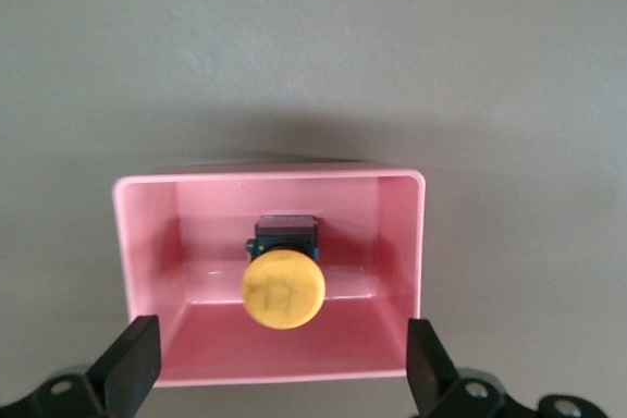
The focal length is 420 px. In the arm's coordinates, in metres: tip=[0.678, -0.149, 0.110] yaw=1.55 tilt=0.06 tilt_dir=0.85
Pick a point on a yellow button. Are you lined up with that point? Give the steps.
Yellow button: pixel (283, 287)
Going straight down, the gripper lands at: (287, 296)
Gap right in the picture ≈ -0.001 m
Gap up in the picture ≈ 0.004 m
Picture right, in the arm's axes = (cos(yaw), sin(yaw)) = (cos(1.55), sin(1.55)) = (0.021, 1.000)
Picture up, in the arm's axes = (-sin(yaw), cos(yaw)) = (-1.000, 0.021)
Move = gap right × picture right + gap up × picture up = -0.001 × (0.021, 1.000) + 0.004 × (-1.000, 0.021) = (-0.004, -0.001) m
Target = tip + move = (0.678, -0.149) + (-0.004, -0.001) = (0.674, -0.150) m
Distance to move = √((-0.004)² + (-0.001)²) = 0.004 m
Lined up (within 0.02 m)? 0.004 < 0.02, so yes
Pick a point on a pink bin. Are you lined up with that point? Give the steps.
Pink bin: pixel (138, 249)
Going straight down, the gripper lands at: (287, 296)
Gap right in the picture ≈ -0.072 m
Gap up in the picture ≈ 0.018 m
Picture right, in the arm's axes = (cos(yaw), sin(yaw)) = (cos(1.55), sin(1.55)) = (0.021, 1.000)
Picture up, in the arm's axes = (-sin(yaw), cos(yaw)) = (-1.000, 0.021)
Move = gap right × picture right + gap up × picture up = -0.072 × (0.021, 1.000) + 0.018 × (-1.000, 0.021) = (-0.020, -0.072) m
Target = tip + move = (0.678, -0.149) + (-0.020, -0.072) = (0.658, -0.221) m
Distance to move = √((-0.020)² + (-0.072)²) = 0.075 m
Lined up (within 0.02 m)? 0.075 ≥ 0.02, so no
